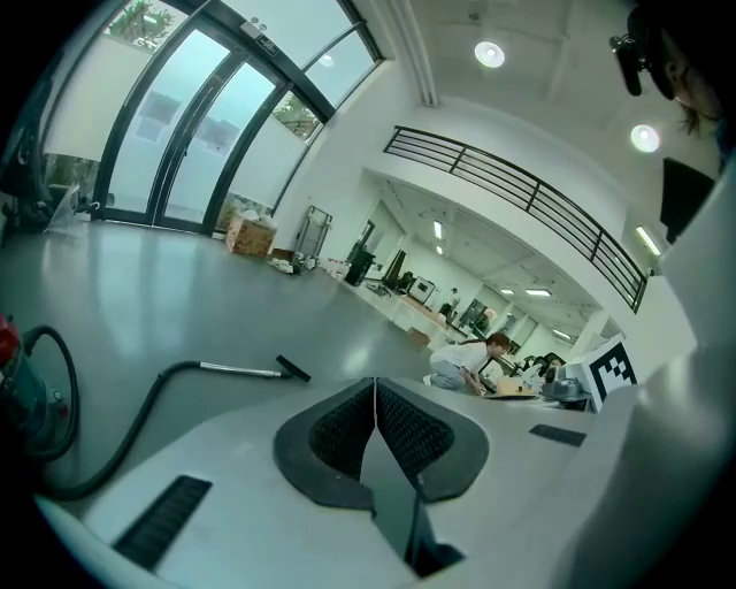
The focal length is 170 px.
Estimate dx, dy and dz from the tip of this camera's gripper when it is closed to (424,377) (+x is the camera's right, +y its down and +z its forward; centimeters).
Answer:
(58.8, 90.6, 171.1)

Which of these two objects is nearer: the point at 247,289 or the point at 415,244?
the point at 247,289

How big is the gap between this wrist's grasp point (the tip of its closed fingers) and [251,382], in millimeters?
1077

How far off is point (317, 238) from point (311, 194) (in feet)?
2.825

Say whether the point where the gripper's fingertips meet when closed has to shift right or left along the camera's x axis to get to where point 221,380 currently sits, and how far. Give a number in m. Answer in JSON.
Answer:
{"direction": "left", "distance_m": 0.807}

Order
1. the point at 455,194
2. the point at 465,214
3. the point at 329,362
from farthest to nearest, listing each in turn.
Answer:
the point at 465,214, the point at 455,194, the point at 329,362

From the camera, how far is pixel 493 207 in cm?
223.6

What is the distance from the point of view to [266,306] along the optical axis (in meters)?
1.499

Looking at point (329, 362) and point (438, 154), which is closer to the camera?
point (329, 362)

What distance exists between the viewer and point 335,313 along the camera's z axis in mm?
2183

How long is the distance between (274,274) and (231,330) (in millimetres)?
1306

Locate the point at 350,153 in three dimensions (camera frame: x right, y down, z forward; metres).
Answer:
(-0.406, -2.576, 2.697)

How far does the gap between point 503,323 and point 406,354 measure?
6.131 metres

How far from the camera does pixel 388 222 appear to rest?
5.840 metres

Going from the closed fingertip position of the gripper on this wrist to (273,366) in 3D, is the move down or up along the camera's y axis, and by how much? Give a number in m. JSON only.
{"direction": "down", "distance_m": 0.422}

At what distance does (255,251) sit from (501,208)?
149.98 inches

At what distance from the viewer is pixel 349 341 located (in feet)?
5.824

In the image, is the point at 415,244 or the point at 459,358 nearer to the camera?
the point at 459,358

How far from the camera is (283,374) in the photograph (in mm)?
982

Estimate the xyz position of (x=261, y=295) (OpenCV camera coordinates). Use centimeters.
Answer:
(-112.9, 1.8, 161.1)

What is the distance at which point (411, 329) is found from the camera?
3.345 m

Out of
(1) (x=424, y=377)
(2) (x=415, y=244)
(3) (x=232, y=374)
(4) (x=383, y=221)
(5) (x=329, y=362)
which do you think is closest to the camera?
(3) (x=232, y=374)

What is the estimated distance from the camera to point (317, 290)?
2.528m

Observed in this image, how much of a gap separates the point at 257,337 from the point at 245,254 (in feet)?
5.547

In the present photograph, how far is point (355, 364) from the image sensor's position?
149.5 cm

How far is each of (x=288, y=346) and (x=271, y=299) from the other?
2.184 ft

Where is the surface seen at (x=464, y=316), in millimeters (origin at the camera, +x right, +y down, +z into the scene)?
(3704, 955, 6551)
